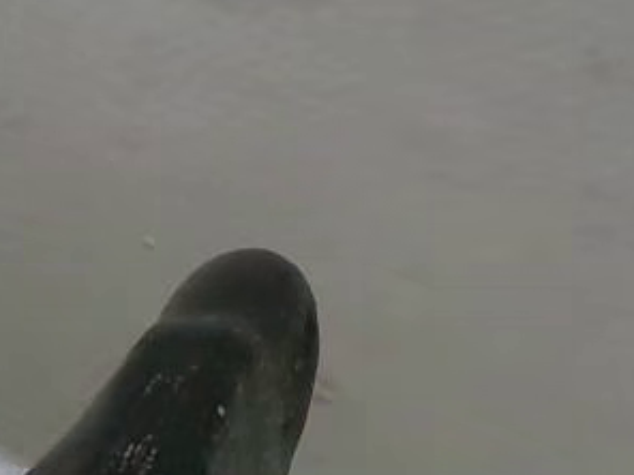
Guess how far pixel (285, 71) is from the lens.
Its depth is about 25.6 centimetres.
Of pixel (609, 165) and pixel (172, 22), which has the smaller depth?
Pixel (609, 165) is closest.
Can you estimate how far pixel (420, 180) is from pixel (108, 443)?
Somewhere around 18.9 centimetres.
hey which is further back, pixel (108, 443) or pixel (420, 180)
It would be pixel (420, 180).
